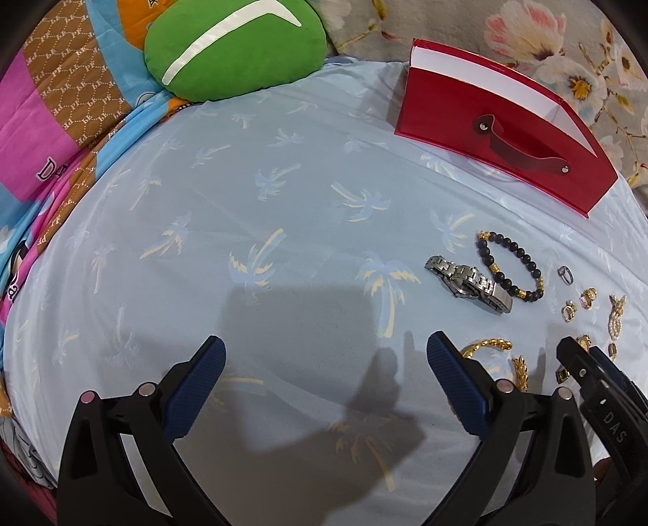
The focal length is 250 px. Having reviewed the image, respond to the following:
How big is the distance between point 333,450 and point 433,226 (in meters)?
0.170

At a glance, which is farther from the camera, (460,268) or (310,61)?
(310,61)

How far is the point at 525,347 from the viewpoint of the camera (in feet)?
0.414

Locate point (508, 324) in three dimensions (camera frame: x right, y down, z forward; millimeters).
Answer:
(130, 44, 136)

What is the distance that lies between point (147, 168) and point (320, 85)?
0.300 m

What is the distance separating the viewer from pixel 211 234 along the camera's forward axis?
179 mm

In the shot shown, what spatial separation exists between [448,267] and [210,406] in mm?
173

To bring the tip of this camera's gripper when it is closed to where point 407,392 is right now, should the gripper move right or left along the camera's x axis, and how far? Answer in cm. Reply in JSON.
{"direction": "right", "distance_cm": 4.6}

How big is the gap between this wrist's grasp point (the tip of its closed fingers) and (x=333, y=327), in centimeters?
1.2

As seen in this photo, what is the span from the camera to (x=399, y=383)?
122mm

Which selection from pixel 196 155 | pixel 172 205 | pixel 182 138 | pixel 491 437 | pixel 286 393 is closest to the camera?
pixel 491 437

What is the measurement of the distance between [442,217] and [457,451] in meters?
0.172

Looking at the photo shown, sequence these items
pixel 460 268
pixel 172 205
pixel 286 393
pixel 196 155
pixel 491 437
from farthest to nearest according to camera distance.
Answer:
pixel 196 155 > pixel 172 205 > pixel 460 268 > pixel 286 393 > pixel 491 437

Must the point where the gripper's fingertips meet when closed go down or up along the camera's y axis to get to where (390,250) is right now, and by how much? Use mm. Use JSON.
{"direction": "up", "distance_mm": 43}

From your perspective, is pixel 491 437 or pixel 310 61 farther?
pixel 310 61

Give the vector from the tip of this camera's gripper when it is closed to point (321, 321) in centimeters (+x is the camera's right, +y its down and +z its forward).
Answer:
(-0.1, 0.0, 1.3)

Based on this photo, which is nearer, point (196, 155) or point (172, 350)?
point (172, 350)

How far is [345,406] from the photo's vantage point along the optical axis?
0.383 feet

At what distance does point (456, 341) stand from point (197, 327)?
16.2cm

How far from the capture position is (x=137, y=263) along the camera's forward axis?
16.5cm

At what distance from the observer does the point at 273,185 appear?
8.14 inches

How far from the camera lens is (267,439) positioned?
106 millimetres

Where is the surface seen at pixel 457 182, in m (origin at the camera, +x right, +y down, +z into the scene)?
(0.128, -0.077, 0.207)

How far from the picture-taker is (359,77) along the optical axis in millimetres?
338

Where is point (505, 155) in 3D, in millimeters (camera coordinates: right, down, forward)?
(194, -114, 195)

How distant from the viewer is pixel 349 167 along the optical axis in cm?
22.0

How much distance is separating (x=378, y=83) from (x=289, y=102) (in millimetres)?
155
